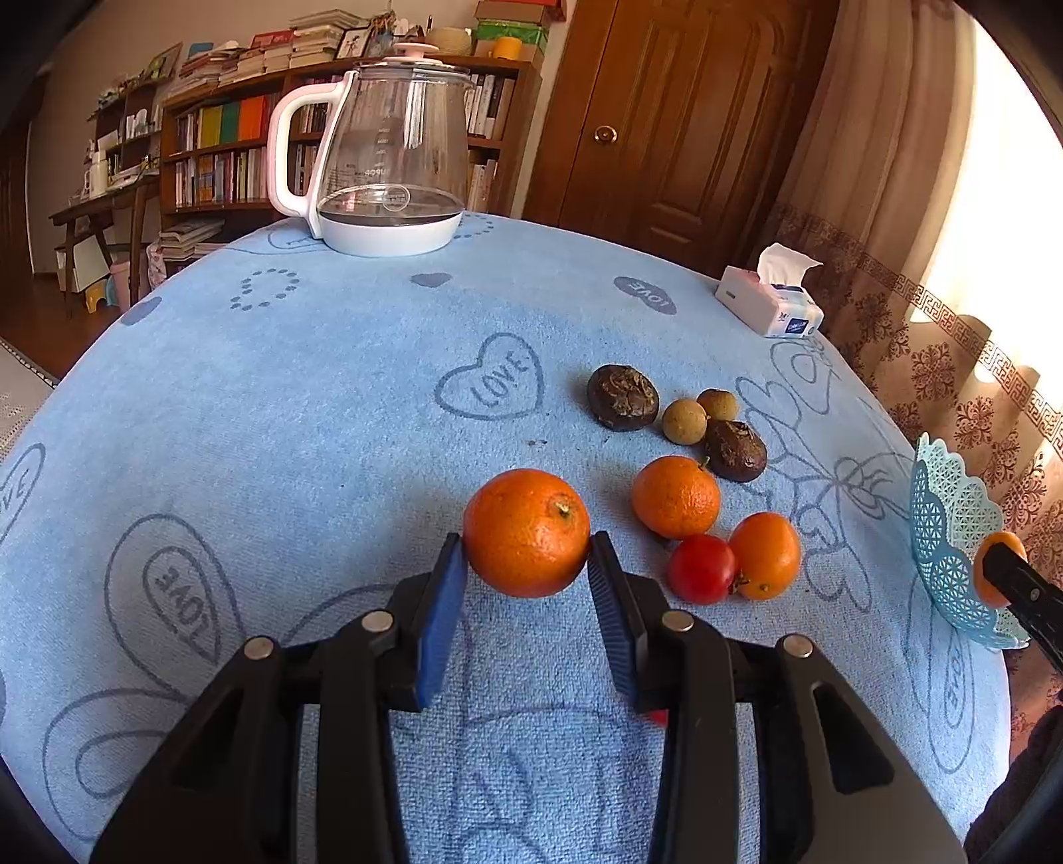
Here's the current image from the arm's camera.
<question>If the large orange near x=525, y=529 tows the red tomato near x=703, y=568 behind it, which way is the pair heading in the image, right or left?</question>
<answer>Left</answer>
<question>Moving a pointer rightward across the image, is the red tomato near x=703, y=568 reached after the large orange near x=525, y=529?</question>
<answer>Yes</answer>
